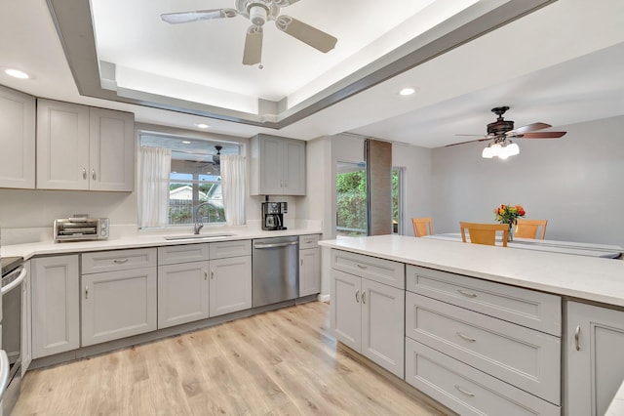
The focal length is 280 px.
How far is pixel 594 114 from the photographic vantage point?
12.1ft

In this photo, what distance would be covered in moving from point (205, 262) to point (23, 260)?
134 centimetres

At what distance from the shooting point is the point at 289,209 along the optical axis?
427cm

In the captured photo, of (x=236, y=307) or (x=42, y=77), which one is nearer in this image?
(x=42, y=77)

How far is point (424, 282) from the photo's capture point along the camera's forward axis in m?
1.74

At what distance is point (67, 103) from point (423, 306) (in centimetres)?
339

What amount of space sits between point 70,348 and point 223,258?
1398 millimetres

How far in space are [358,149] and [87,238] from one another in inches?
146

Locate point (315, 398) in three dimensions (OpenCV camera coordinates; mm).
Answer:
(23, 1266, 1866)

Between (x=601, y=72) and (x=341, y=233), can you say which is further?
(x=341, y=233)

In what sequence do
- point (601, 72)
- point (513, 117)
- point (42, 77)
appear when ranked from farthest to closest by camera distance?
point (513, 117) → point (601, 72) → point (42, 77)

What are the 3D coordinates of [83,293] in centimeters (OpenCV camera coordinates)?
(-190, 71, 234)

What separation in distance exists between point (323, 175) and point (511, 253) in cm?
235

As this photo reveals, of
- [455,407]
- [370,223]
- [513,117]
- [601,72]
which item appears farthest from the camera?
[370,223]

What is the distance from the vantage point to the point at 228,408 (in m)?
1.79

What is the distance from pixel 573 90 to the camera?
2.89 meters

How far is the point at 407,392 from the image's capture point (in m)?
1.91

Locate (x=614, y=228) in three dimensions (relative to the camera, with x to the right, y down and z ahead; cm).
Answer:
(409, 28, 379)

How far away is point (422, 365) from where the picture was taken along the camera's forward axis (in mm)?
1750

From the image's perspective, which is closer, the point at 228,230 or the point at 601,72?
the point at 601,72

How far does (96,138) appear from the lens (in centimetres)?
268

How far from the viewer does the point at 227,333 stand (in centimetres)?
282

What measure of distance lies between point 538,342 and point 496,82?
183cm
